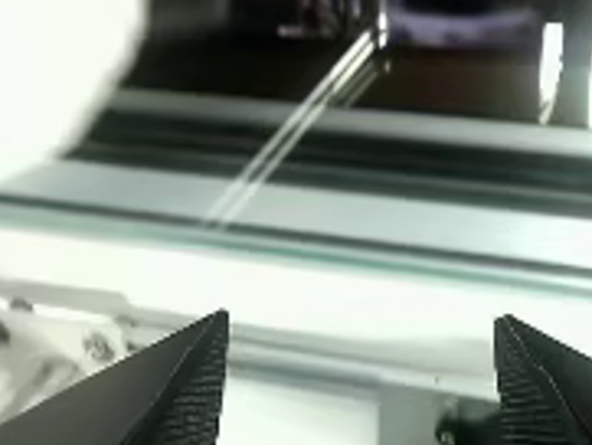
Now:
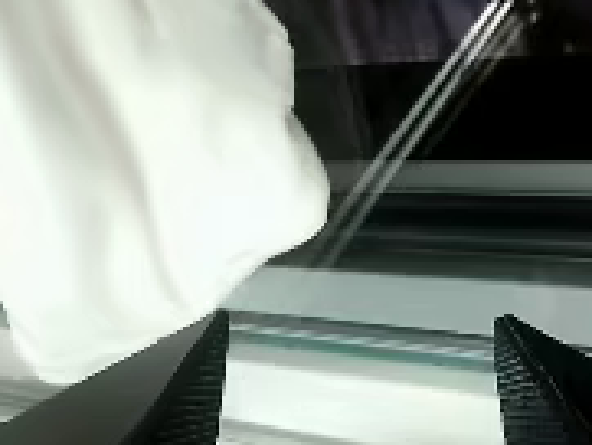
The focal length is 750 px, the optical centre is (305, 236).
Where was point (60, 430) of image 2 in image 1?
on the gripper
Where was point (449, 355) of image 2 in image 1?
[343, 255]
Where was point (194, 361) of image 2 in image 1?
on the gripper
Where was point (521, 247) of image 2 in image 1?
[398, 184]
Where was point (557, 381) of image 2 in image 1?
on the gripper
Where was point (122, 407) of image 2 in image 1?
on the gripper
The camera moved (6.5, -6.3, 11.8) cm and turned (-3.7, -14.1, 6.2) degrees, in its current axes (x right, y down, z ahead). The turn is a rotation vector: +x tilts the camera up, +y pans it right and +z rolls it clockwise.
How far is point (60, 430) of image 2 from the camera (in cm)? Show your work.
In image 1: it moves with the camera, so can't triangulate
Depth ≈ 11.5 cm
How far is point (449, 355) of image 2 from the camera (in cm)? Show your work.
In image 1: (343, 255)
Lens distortion: small
With the camera's turn undone = (343, 255) rotated by (3.7, 14.1, -6.2) degrees = (533, 191)
Parallax in y = 191 - 355 = -164 px
Pixels from centre = 191 - 236 = -45 px
Depth = (focal length × move down - pixels from centre × move ahead) / parallax = (750 × (-6.3) - (-45) × 11.8) / (-164) = (-4725 - (-531)) / (-164) = -4194 / (-164) = 25.6 cm
